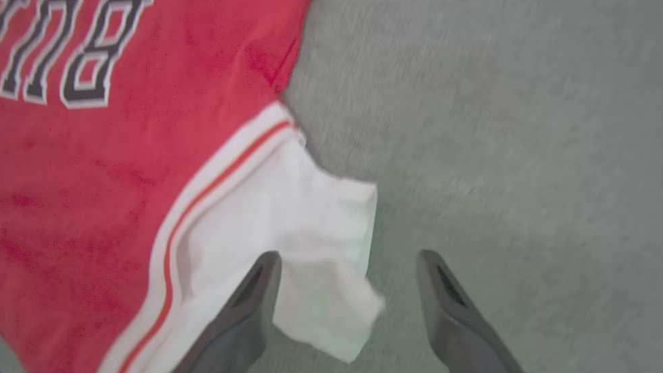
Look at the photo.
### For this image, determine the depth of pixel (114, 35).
162 millimeters

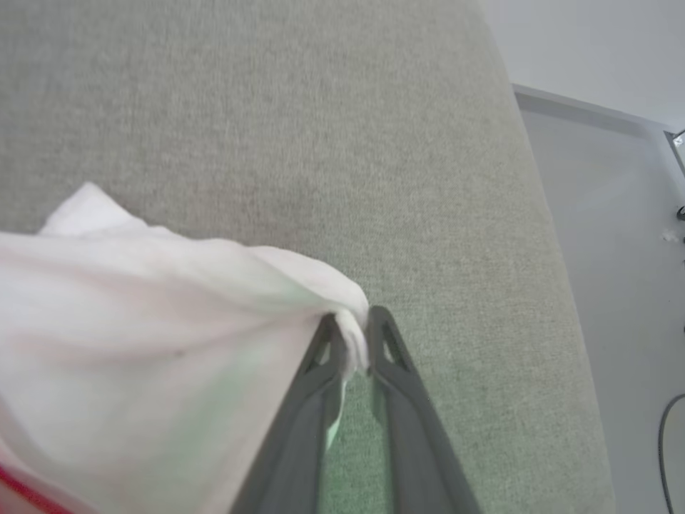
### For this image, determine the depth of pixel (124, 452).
97 millimeters

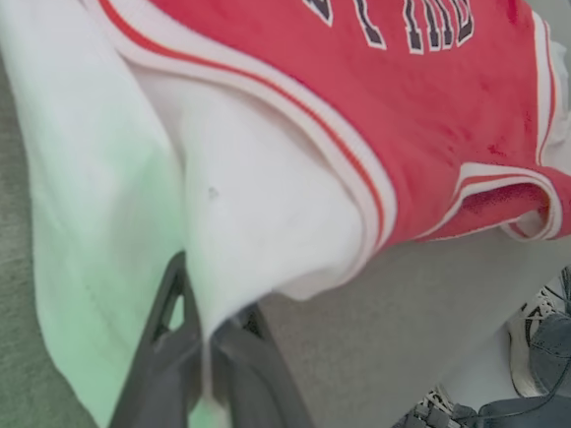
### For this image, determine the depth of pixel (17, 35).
96 millimeters

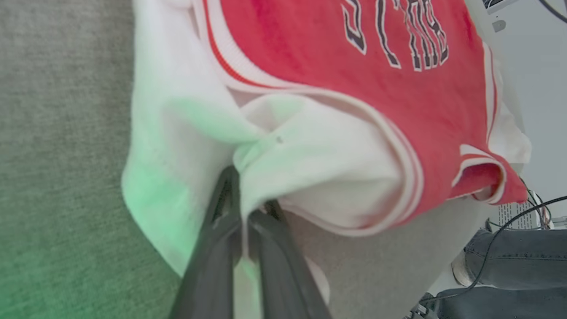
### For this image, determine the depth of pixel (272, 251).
70 millimeters

